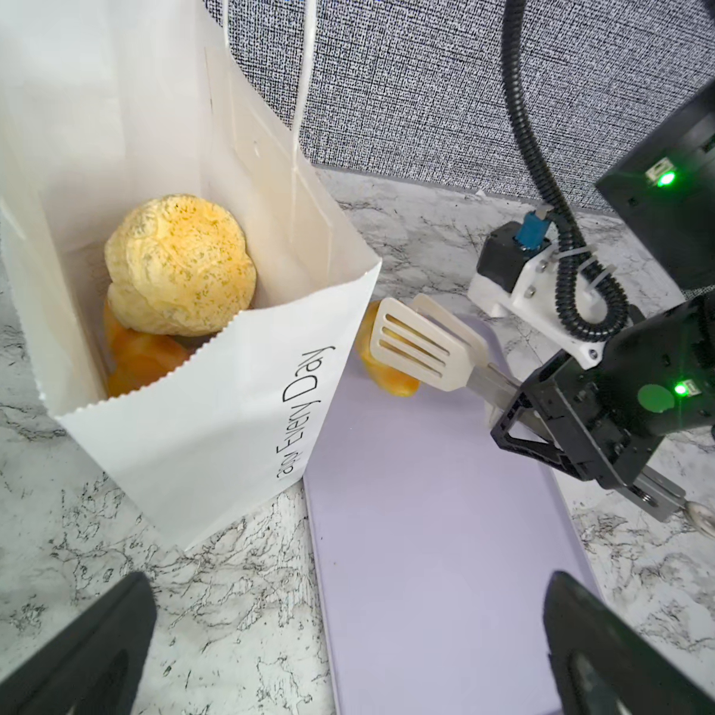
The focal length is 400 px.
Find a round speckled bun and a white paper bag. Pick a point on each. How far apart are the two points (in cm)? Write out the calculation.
Round speckled bun: pixel (182, 271), depth: about 23.6 cm
White paper bag: pixel (119, 108), depth: about 24.1 cm
Offset across the image: about 10.3 cm
Depth offset = 24.1 - 23.6 = 0.5 cm
Distance = sqrt(offset across the image^2 + depth offset^2) = sqrt(10.3^2 + 0.5^2) = 10.3 cm
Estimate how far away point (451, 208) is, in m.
0.63
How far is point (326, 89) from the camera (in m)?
0.55
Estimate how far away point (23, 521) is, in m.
0.31
